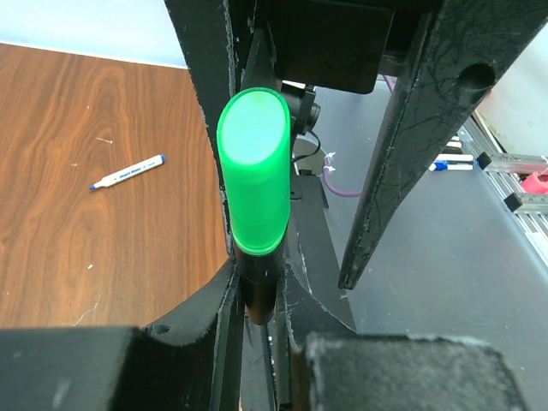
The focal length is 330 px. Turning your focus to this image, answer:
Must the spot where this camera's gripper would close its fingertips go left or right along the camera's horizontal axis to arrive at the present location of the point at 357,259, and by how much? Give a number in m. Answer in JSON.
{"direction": "right", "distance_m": 0.034}

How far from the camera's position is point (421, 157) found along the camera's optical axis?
0.090m

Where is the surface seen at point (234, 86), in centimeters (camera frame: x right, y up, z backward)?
(-1.3, 3.4, -9.4)

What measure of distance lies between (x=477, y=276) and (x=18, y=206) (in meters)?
0.646

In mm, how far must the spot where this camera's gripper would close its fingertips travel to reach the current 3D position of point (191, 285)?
277

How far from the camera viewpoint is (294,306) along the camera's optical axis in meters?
0.092

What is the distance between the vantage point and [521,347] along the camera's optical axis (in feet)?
1.498

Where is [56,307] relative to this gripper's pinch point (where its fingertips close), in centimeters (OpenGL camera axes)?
(-22.6, -8.0, -19.8)

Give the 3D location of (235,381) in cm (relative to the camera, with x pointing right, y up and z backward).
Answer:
(-1.4, -5.4, -10.3)

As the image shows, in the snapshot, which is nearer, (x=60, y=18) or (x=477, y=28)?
(x=477, y=28)

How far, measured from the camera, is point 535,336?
0.474 metres

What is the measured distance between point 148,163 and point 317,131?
31.4cm

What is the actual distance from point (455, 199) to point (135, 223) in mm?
546

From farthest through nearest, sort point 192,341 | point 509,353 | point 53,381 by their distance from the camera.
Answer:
point 509,353, point 192,341, point 53,381

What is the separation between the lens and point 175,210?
45.8 cm

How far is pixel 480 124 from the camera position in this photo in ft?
8.155

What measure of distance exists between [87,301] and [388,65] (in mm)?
374

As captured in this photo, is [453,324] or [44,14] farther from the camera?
[44,14]

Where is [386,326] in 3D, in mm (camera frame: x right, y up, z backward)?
(137, -151, -424)

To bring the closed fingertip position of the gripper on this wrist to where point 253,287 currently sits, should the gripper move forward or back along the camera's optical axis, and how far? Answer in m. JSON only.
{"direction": "back", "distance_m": 0.034}

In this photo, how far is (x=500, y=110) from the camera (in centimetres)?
235.6

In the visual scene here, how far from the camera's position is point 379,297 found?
448 mm

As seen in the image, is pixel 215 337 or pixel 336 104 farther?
pixel 336 104

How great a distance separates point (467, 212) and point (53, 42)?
2.791 feet

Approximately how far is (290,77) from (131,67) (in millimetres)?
604

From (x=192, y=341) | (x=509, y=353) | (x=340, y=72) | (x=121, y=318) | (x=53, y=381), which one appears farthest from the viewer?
(x=509, y=353)

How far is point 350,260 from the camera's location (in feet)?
0.373
